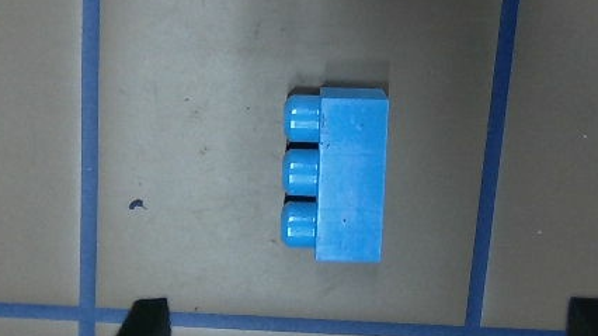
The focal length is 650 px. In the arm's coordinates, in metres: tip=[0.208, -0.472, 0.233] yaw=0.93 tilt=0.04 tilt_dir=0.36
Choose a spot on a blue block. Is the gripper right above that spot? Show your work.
Blue block: at (336, 169)
Spot straight below the gripper: (334, 130)
Gap right in the image: about 0.001 m
Gap up in the image: about -0.022 m
Image right, in the arm's axes = (cos(yaw), sin(yaw)) = (cos(0.93), sin(0.93)) = (0.598, 0.802)
Image up, in the arm's axes = (-sin(yaw), cos(yaw)) = (-0.802, 0.598)
Move = gap right * image right + gap up * image up = 0.001 * (0.598, 0.802) + (-0.022) * (-0.802, 0.598) = (0.018, -0.012) m
Target = tip + move = (0.208, -0.472) + (0.018, -0.012) = (0.226, -0.484) m
Length of the move = sqrt(0.018^2 + (-0.012)^2) = 0.022 m
Lined up (within 0.02 m)? 0.022 >= 0.02, so no
